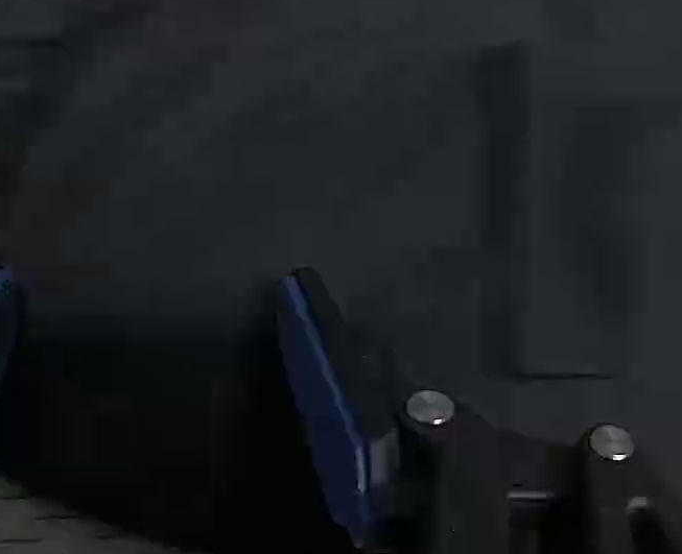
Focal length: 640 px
### Depth estimate for the point at (581, 272), please.
A) 7 cm B) 14 cm
B

### At what distance from the camera does the point at (325, 415) appear?
A) 9 cm B) 18 cm C) 2 cm D) 4 cm
A

### How far does the camera sit from the point at (495, 457)?
A) 21 cm B) 13 cm C) 8 cm
C

### Where along the depth axis is the point at (321, 68), counting from the camera?
A) 30 cm B) 14 cm C) 7 cm D) 3 cm
B

### Estimate the distance that separates the point at (495, 457) and the point at (562, 281).
A) 2 cm B) 7 cm C) 4 cm
B

### The point at (468, 549) or the point at (192, 69), which one's closer?
A) the point at (468, 549) B) the point at (192, 69)
A

